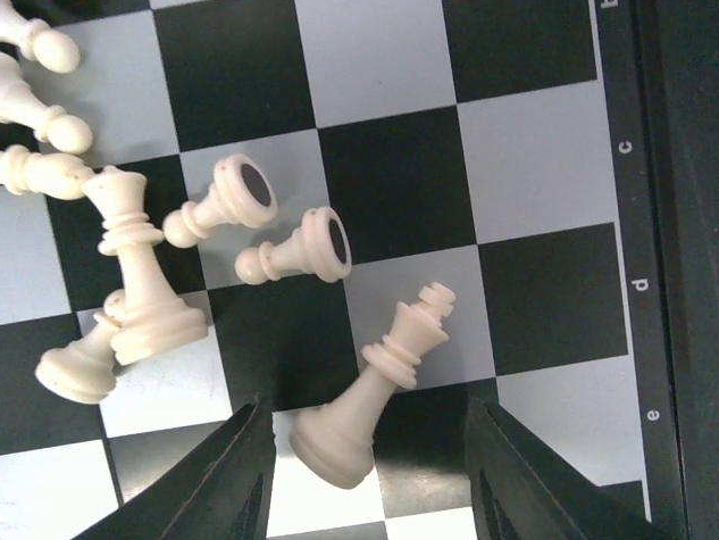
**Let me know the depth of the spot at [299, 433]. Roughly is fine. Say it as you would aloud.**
ten centimetres

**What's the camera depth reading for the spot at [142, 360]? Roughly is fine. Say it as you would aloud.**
ten centimetres

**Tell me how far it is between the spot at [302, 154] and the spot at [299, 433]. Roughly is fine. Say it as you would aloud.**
six centimetres

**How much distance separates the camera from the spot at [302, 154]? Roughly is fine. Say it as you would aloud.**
ten centimetres

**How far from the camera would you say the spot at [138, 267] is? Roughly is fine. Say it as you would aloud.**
nine centimetres

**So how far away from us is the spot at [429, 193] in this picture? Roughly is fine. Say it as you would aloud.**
ten centimetres

